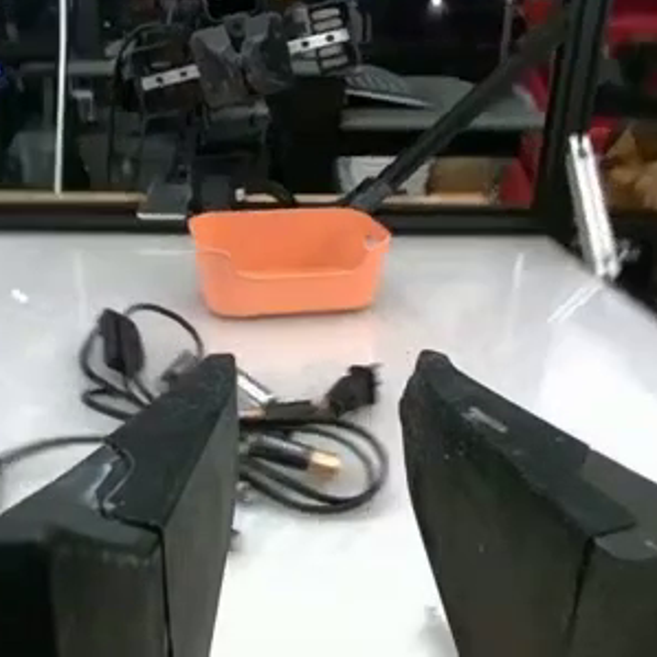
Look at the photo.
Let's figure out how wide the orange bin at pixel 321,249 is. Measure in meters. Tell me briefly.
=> The orange bin at pixel 321,249 is roughly 0.146 m across.
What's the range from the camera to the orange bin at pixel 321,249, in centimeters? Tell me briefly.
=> From the viewpoint of this photo, the orange bin at pixel 321,249 is 65.3 cm away.
